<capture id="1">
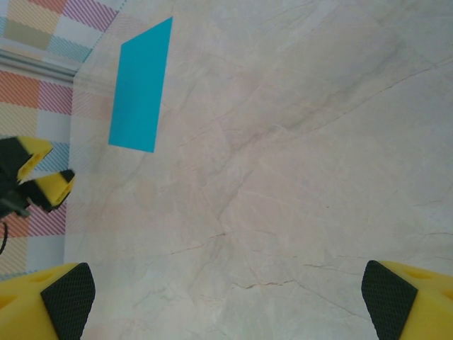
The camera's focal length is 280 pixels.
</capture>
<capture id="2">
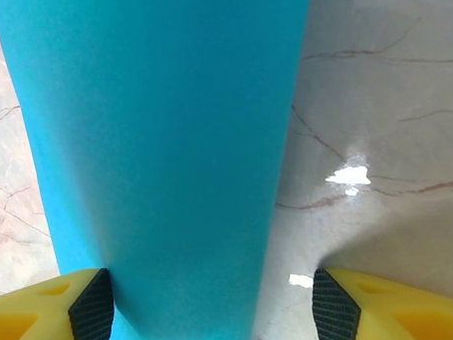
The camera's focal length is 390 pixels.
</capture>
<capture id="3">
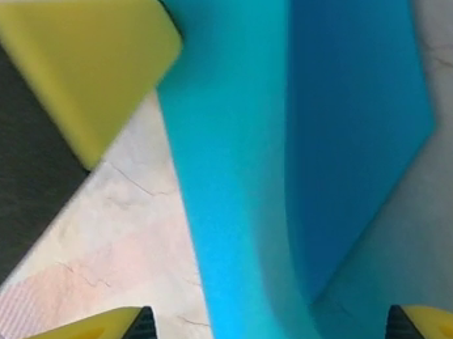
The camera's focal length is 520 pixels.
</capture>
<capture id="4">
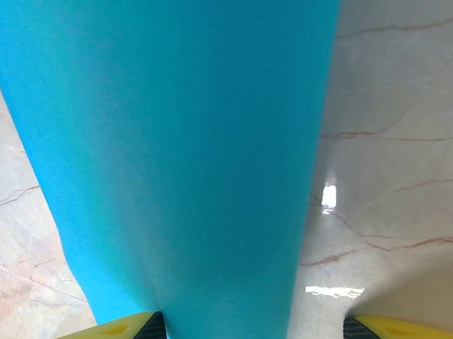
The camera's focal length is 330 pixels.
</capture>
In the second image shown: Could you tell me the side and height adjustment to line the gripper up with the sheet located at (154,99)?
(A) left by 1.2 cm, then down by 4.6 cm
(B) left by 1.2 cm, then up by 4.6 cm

B

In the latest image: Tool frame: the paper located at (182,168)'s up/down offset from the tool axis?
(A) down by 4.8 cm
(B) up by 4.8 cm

B

